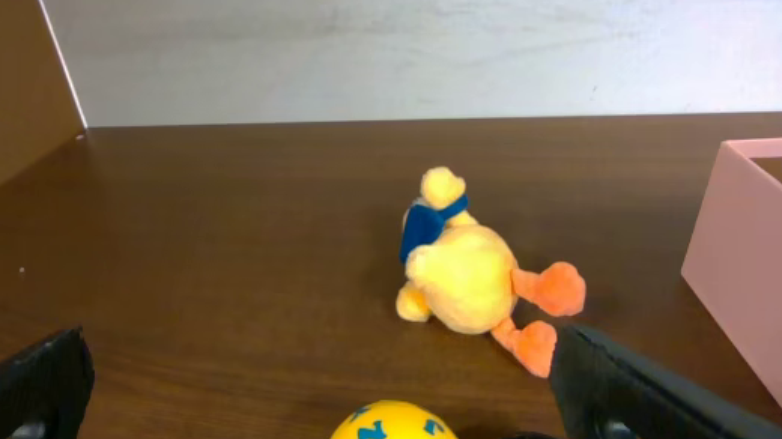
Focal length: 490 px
Query: need the TCP aimed at the ball, camera frame up or down?
a. down
b. up
Result: a. down
Query: lateral offset of the ball from the gripper fingers?
a. 3 centimeters right
b. 3 centimeters left
Result: a. 3 centimeters right
Query: How far is the ball from me, looking through this camera?
a. 20 centimeters
b. 37 centimeters
c. 70 centimeters
Result: a. 20 centimeters
